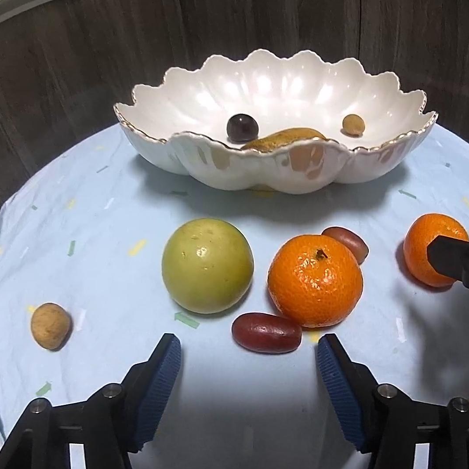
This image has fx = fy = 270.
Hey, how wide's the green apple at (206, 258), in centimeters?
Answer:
4.4 centimeters
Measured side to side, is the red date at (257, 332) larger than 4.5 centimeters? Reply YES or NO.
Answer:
NO
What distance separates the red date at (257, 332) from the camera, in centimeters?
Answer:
12.0 centimeters
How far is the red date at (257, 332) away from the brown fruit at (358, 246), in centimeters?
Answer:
7.8 centimeters
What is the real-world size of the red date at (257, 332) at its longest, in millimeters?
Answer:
33 millimeters
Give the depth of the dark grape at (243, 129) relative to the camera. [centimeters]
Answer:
21.8 centimeters
